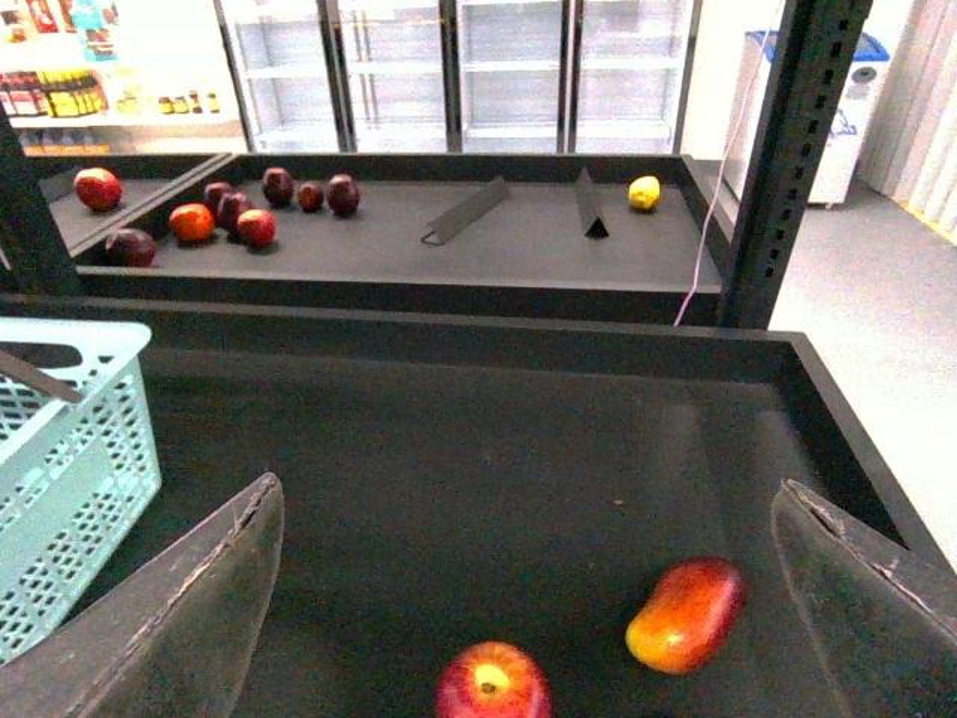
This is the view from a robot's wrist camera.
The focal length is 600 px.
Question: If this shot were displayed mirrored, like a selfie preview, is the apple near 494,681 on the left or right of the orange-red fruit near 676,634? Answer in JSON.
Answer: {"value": "right"}

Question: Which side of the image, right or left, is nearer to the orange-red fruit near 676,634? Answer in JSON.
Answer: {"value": "right"}

